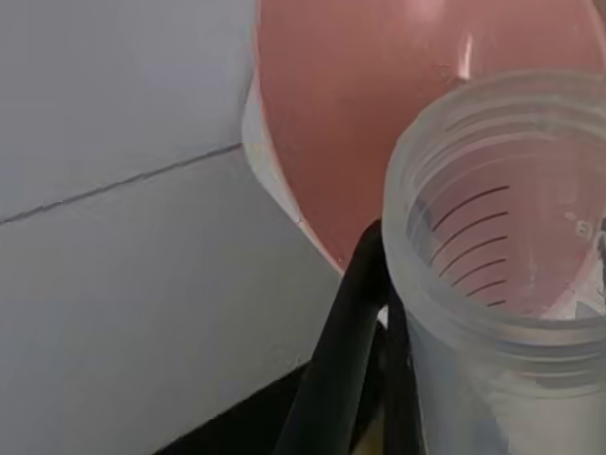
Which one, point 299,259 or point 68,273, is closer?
point 68,273

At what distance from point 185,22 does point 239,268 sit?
24.4 centimetres

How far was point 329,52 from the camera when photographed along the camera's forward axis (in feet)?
0.982

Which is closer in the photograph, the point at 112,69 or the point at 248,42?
the point at 112,69

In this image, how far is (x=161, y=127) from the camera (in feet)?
1.342

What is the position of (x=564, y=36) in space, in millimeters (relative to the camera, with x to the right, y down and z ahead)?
(90, -66, 264)

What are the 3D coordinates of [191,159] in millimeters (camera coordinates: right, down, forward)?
(-57, -36, 448)

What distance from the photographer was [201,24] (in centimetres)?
37.3

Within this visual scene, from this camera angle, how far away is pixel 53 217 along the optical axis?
407 millimetres

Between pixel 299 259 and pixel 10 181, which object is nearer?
pixel 10 181

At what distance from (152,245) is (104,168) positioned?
3.52 inches

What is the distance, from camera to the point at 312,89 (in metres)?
0.304

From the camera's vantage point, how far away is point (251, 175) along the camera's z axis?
19.71 inches

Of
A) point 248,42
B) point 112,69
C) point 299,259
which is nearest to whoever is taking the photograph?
point 112,69

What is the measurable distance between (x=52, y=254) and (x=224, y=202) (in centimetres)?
11.3

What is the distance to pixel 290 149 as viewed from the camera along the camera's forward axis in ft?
0.997

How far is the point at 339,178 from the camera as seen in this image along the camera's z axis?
30.7 cm

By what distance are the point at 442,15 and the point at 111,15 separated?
13.4 centimetres

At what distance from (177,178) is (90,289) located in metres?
0.084

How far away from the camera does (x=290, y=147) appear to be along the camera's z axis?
304 mm

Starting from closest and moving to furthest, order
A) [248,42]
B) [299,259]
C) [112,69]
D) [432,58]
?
[432,58] < [112,69] < [248,42] < [299,259]

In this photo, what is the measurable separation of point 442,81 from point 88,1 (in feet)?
0.454

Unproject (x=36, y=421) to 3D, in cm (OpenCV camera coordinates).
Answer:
(-16.4, 12.2, 53.0)
